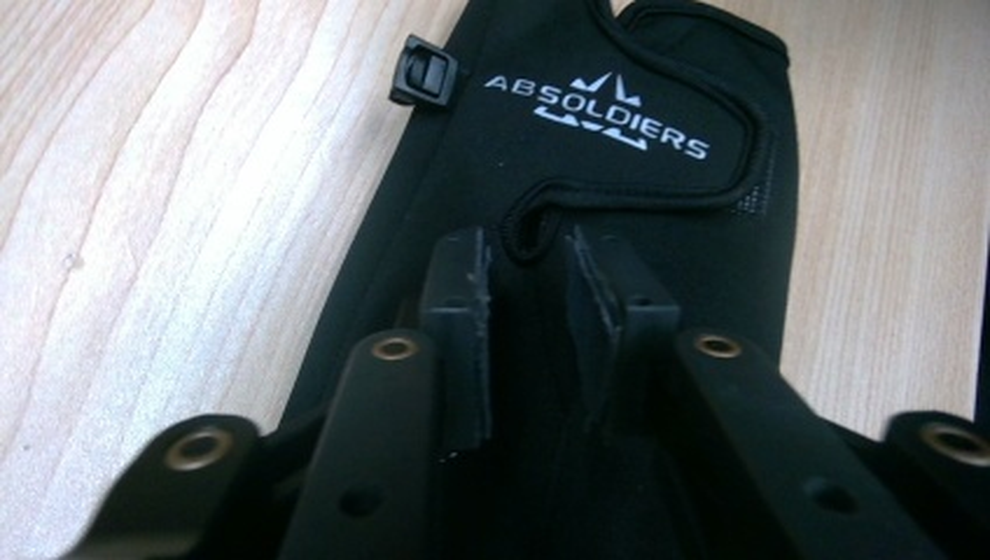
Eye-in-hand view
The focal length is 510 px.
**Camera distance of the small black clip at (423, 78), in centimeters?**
approx. 10 cm

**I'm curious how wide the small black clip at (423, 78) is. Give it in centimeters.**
approx. 1 cm

